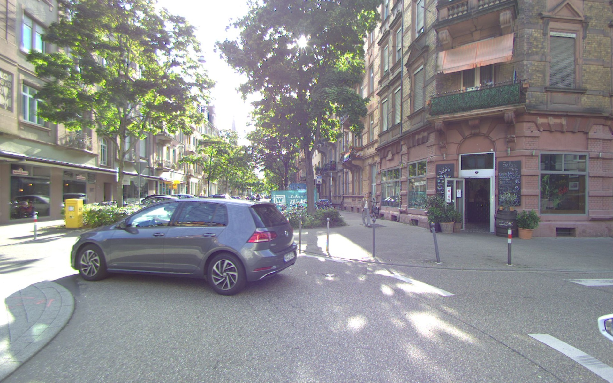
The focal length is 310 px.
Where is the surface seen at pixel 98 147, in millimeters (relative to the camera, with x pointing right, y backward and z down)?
(-15797, -23583, -3351)

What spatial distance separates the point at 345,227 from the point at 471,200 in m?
6.79

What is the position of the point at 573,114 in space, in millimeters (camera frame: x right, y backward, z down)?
(9972, -11846, -2884)

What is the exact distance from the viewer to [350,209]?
2736 cm

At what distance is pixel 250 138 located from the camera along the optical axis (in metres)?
42.0

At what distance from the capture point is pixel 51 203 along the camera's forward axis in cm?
1842

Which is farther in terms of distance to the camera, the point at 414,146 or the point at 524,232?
the point at 414,146

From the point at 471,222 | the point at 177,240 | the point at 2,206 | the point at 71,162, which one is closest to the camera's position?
the point at 177,240

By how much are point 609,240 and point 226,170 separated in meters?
45.5

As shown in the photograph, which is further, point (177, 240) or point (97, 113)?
point (97, 113)

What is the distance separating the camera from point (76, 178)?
852 inches

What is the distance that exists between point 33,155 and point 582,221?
79.8 feet

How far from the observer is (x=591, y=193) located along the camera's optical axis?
474 inches

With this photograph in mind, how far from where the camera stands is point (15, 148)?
15.9 metres

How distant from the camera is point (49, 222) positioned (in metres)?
15.0

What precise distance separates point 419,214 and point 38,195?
20840 millimetres

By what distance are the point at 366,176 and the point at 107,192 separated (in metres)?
20.4

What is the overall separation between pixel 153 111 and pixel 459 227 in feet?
49.0

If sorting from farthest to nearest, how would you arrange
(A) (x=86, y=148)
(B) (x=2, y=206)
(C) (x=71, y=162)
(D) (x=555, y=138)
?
1. (A) (x=86, y=148)
2. (C) (x=71, y=162)
3. (B) (x=2, y=206)
4. (D) (x=555, y=138)

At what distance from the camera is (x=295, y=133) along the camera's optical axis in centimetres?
1655

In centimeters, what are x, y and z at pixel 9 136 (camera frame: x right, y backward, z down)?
(-1473, -1545, -269)

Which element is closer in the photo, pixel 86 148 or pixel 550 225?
pixel 550 225

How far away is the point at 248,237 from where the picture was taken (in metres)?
4.65
